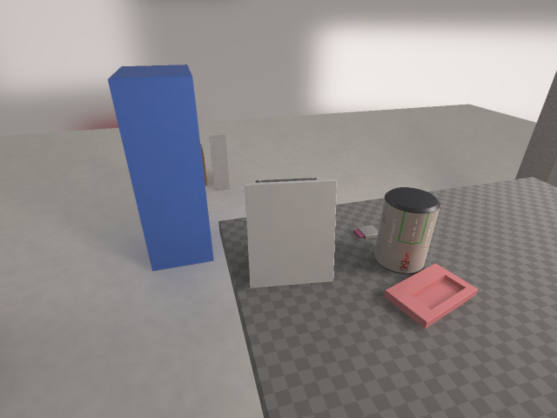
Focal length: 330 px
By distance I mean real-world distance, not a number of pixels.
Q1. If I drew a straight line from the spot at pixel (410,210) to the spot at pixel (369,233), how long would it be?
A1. 14cm

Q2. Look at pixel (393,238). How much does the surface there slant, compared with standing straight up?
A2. 0 deg

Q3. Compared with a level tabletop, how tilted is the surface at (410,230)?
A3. 90 deg

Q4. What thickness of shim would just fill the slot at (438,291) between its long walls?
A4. 3cm

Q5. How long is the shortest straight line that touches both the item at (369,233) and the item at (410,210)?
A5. 3cm

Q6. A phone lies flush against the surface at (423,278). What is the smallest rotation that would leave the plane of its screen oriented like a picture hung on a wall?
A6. 90 deg

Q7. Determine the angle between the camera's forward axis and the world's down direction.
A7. 61 deg

